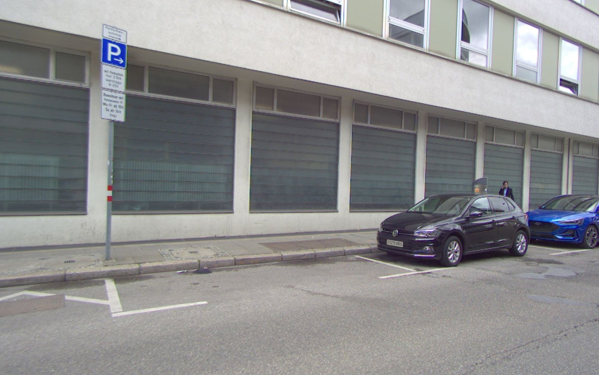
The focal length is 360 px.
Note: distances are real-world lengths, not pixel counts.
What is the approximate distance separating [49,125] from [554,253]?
11.6 meters

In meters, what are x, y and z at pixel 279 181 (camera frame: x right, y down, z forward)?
(-0.58, -0.18, 10.40)

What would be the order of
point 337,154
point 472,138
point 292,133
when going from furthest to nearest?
1. point 472,138
2. point 337,154
3. point 292,133

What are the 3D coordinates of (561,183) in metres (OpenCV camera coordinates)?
(13.02, -0.21, 18.29)

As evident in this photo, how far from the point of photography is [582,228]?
33.1 ft

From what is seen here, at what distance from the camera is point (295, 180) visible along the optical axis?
35.0 ft

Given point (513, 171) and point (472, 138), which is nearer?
point (472, 138)

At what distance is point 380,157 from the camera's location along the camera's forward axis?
40.0ft

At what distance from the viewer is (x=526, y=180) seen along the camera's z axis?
16.7 meters

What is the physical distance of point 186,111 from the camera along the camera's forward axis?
350 inches

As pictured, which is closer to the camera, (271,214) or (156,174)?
(156,174)

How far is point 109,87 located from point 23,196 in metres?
3.17

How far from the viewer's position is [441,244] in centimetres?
724

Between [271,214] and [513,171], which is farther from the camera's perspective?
[513,171]

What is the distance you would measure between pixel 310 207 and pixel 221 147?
10.5ft

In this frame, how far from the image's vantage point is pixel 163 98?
337 inches

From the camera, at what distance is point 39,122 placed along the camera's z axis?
7400 millimetres

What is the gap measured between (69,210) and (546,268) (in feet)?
31.9

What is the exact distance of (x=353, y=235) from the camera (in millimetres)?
9779

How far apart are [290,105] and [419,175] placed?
5198 mm

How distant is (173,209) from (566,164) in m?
19.2

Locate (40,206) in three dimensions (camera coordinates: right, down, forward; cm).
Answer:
(-541, 38, 745)

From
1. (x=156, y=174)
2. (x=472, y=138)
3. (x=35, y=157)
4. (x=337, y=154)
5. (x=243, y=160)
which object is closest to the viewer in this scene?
(x=35, y=157)
